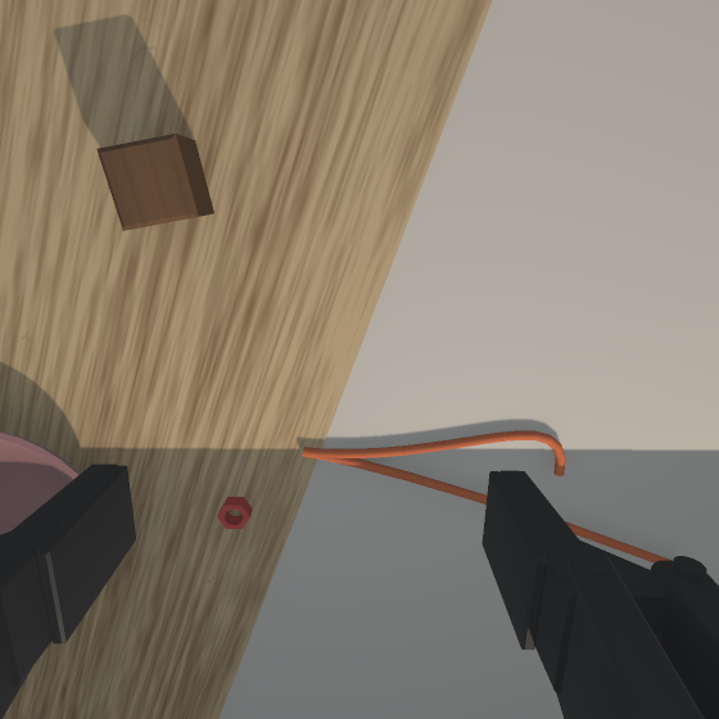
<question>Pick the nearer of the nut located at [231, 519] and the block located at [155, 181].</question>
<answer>the block</answer>
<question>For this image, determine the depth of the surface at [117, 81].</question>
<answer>17.5 cm</answer>
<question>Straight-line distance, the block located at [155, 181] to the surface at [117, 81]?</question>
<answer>4.6 cm</answer>
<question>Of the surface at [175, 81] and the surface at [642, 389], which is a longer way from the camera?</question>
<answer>the surface at [642, 389]</answer>
